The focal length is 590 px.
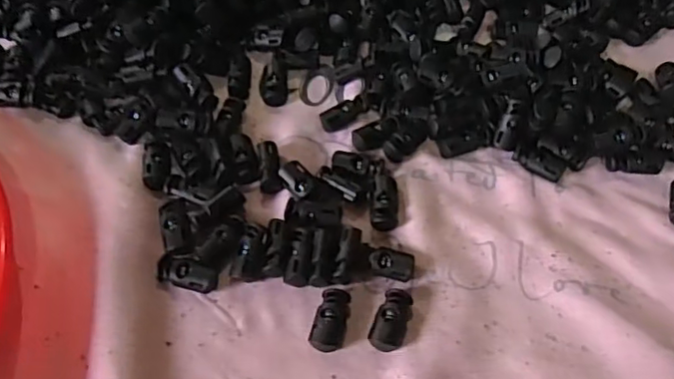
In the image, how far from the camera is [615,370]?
25.0 centimetres

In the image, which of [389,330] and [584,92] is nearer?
[389,330]

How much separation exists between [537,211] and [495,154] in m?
0.041

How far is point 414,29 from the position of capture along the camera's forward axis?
0.357 m

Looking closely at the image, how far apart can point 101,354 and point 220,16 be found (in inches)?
7.98

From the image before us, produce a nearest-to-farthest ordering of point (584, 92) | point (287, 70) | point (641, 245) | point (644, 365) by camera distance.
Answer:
point (644, 365) → point (641, 245) → point (584, 92) → point (287, 70)

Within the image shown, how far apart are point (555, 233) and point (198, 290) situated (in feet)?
0.571

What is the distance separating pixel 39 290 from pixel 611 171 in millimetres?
292

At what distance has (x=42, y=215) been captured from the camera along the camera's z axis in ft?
0.988

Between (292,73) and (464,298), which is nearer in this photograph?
(464,298)

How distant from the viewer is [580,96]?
314 millimetres

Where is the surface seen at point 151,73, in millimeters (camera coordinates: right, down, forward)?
(-101, -63, 328)

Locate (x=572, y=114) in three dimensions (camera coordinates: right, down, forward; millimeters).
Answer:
(126, -40, 310)

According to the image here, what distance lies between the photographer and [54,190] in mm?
308

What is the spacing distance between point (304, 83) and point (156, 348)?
6.69 inches

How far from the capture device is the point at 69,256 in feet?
0.953

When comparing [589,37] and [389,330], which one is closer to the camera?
[389,330]

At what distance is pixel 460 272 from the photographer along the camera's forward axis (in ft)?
0.910

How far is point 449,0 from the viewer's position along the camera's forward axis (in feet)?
1.219

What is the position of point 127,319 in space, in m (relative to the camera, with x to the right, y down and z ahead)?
(-0.093, 0.058, 0.262)

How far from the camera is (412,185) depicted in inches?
11.89

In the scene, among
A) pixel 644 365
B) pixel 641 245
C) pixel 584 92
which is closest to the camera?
pixel 644 365

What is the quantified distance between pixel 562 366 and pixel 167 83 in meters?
0.247
